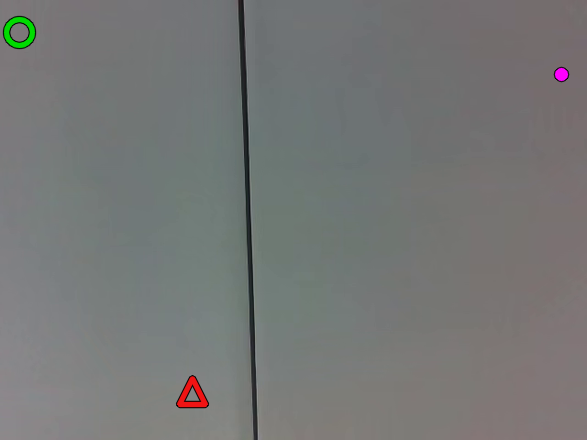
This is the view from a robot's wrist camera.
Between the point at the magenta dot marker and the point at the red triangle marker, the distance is 372 millimeters.
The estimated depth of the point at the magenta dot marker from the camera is 363 millimeters.
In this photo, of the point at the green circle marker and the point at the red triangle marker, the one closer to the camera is the point at the green circle marker.
